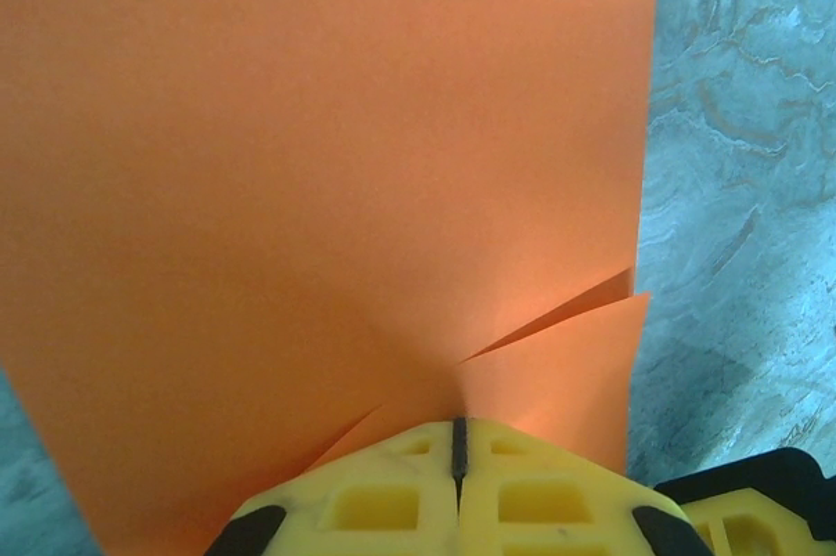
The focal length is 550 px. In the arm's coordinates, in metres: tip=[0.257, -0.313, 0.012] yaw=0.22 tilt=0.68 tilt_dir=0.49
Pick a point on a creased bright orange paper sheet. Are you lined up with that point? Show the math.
Creased bright orange paper sheet: at (321, 156)
Spot straight below the gripper: (448, 444)
Error right in the image ≈ -0.021 m
Error up in the image ≈ 0.052 m
Image right, in the arm's axes = (cos(yaw), sin(yaw)) = (cos(0.22), sin(0.22)) = (0.976, 0.218)
Image up, in the arm's axes = (-sin(yaw), cos(yaw)) = (-0.218, 0.976)
Move = error right × image right + error up × image up = -0.021 × (0.976, 0.218) + 0.052 × (-0.218, 0.976) = (-0.032, 0.046) m
Target = tip + move = (0.257, -0.313) + (-0.032, 0.046) = (0.225, -0.267) m
Length of the move = √((-0.032)² + 0.046²) = 0.056 m
Lined up (within 0.02 m)? 0.056 ≥ 0.02, so no
